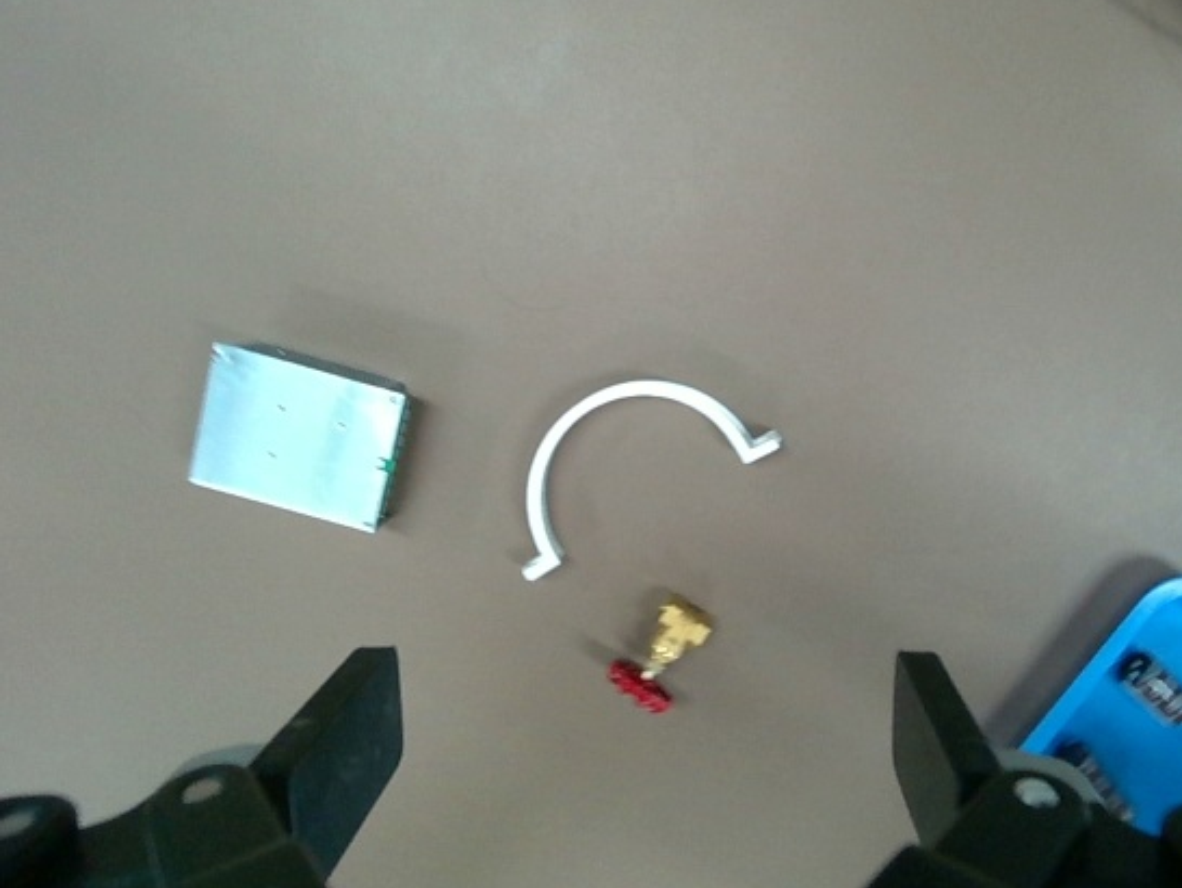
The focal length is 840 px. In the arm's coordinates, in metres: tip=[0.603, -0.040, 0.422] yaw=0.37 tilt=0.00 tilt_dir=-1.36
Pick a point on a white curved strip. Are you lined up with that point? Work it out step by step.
White curved strip: at (752, 447)
Going straight down, the gripper lands at: (686, 412)
Error right in the picture ≈ 0.045 m
Error up in the picture ≈ -0.023 m
Picture right, in the arm's axes = (cos(yaw), sin(yaw)) = (cos(0.37), sin(0.37)) = (0.932, 0.362)
Picture up, in the arm's axes = (-sin(yaw), cos(yaw)) = (-0.362, 0.932)
Move = error right · picture right + error up · picture up = 0.045 · (0.932, 0.362) + (-0.023) · (-0.362, 0.932) = (0.050, -0.005) m
New position = tip + move = (0.603, -0.040) + (0.050, -0.005) = (0.653, -0.045) m
Distance to move = √(0.050² + (-0.005)²) = 0.050 m
Lined up (within 0.02 m)? 0.050 ≥ 0.02, so no
